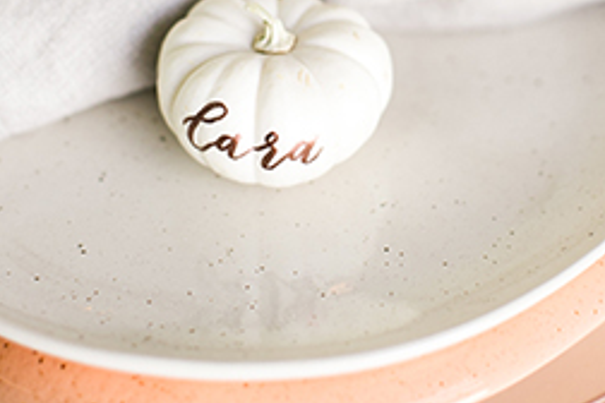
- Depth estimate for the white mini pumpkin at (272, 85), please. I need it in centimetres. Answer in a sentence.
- The distance from the camera to the white mini pumpkin at (272, 85) is 51.4cm.
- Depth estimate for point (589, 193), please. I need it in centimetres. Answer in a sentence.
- The distance from the camera to point (589, 193) is 52.0cm.
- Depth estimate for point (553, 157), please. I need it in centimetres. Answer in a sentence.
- The distance from the camera to point (553, 157) is 53.8cm.
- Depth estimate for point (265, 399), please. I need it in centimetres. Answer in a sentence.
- The distance from the camera to point (265, 399) is 46.1cm.
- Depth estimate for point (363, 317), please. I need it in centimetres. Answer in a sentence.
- The distance from the camera to point (363, 317) is 47.7cm.
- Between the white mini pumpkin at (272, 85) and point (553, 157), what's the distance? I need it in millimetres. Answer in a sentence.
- The vector from the white mini pumpkin at (272, 85) to point (553, 157) has a length of 94mm.
